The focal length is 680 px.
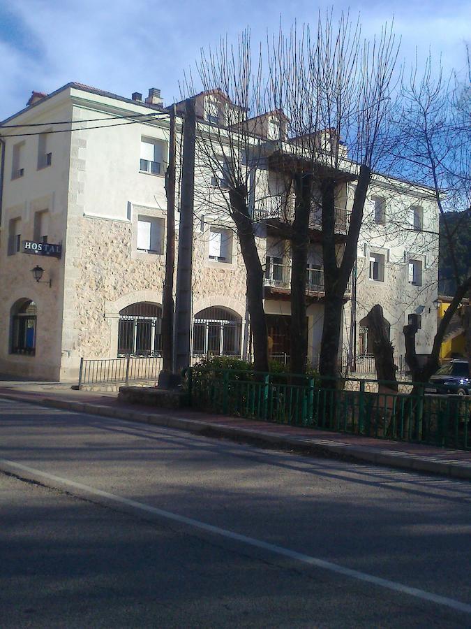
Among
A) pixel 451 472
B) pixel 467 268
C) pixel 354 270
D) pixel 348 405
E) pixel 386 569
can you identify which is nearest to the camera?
pixel 386 569

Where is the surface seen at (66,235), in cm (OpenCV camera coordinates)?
(-571, -268, 2306)

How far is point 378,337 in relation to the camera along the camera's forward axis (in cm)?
1566

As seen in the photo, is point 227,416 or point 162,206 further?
point 162,206

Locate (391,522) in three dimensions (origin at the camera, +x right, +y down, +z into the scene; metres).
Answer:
(1.46, 1.95, 6.39)

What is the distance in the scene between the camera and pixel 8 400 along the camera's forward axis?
17547 mm

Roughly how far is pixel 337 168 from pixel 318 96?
1486 millimetres

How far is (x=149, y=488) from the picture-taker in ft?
24.2

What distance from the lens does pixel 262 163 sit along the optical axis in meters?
16.5

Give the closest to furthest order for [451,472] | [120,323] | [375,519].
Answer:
1. [375,519]
2. [451,472]
3. [120,323]

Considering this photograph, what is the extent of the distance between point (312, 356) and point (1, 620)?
27387 millimetres

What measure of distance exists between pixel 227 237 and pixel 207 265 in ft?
5.12

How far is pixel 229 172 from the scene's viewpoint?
14.8 meters

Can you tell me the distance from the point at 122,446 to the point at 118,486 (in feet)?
9.48

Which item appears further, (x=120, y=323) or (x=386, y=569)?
(x=120, y=323)

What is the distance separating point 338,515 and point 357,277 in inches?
1001

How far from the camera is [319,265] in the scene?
101 ft

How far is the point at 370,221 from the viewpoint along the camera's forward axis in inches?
691

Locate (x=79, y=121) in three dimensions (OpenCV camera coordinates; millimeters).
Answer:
(-5100, -6272, 22234)

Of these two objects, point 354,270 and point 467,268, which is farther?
point 354,270

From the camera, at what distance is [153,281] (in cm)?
2522

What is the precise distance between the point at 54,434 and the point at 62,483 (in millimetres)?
3972

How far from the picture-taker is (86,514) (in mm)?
6148
